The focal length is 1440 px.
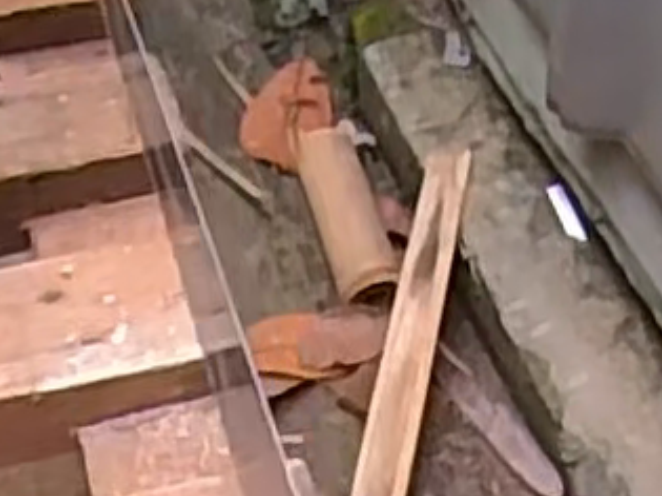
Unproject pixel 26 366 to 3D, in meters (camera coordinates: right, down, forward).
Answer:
(-0.098, 0.038, 0.468)

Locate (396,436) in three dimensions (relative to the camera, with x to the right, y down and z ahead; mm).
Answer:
(42, 121, 933)

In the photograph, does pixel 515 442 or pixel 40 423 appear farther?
pixel 515 442

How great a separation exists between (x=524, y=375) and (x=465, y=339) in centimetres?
7.3

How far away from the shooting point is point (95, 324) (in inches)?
18.87

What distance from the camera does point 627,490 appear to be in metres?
0.893

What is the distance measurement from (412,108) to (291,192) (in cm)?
12.2

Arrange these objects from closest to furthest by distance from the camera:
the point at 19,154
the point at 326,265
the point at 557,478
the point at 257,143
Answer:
the point at 19,154, the point at 557,478, the point at 326,265, the point at 257,143

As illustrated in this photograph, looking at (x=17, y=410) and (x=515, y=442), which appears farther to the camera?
(x=515, y=442)

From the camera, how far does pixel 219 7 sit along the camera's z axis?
1403 mm

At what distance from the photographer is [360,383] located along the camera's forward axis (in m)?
1.009

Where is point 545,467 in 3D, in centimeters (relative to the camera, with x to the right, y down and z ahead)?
(14.4, 14.8, 97.2)

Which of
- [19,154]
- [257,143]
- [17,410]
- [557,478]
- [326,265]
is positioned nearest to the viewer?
[17,410]

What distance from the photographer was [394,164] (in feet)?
3.805

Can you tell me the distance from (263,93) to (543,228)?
13.24 inches

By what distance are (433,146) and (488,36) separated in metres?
0.101

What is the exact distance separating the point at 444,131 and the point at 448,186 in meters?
0.068

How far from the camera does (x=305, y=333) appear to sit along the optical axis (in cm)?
103.0

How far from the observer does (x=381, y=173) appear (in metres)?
1.197

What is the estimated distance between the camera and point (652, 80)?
2.847ft

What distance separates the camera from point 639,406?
3.050 feet

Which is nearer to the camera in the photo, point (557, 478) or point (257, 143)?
point (557, 478)

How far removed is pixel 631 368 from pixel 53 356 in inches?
22.04
